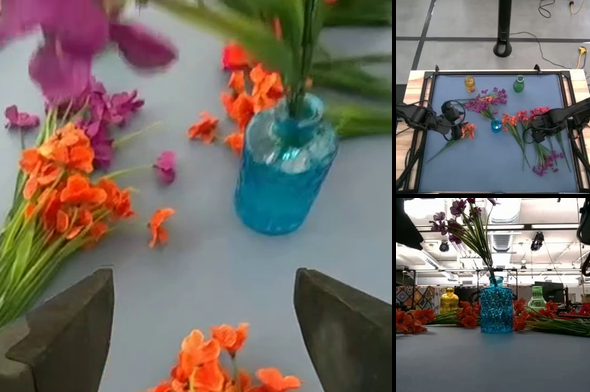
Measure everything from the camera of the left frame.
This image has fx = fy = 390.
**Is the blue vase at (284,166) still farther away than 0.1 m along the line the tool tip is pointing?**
Yep

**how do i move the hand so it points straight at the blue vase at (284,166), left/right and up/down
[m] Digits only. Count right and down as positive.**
[0.063, -0.001]

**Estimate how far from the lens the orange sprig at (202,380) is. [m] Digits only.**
0.238

